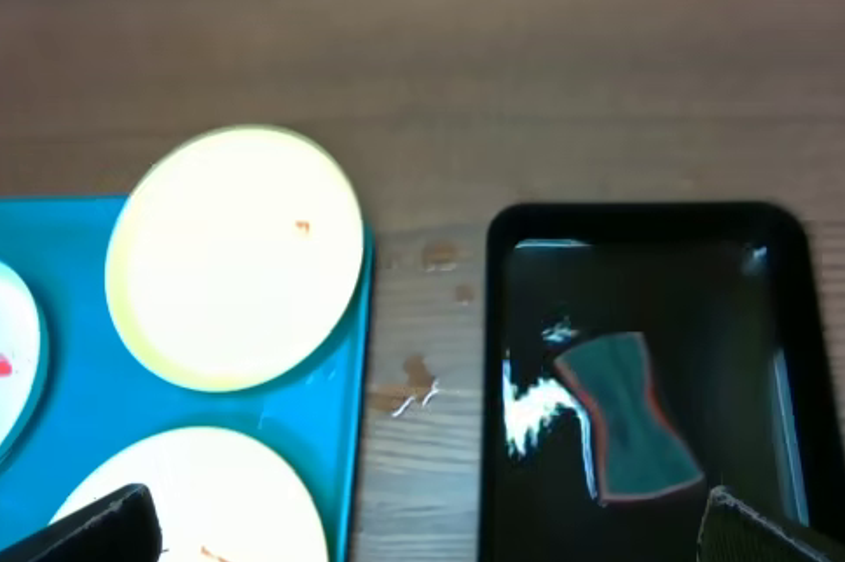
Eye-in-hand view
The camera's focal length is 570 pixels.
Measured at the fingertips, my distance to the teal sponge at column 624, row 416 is 24.2 centimeters.
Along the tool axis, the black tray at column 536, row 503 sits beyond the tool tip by 17.8 centimeters.
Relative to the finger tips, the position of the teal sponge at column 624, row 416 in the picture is higher.
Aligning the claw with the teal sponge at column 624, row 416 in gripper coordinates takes 10.7 centimeters to the right and 11.1 centimeters down.
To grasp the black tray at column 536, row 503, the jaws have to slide right.
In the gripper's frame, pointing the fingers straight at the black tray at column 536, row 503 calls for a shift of 6.2 centimeters to the right and 16.6 centimeters down.
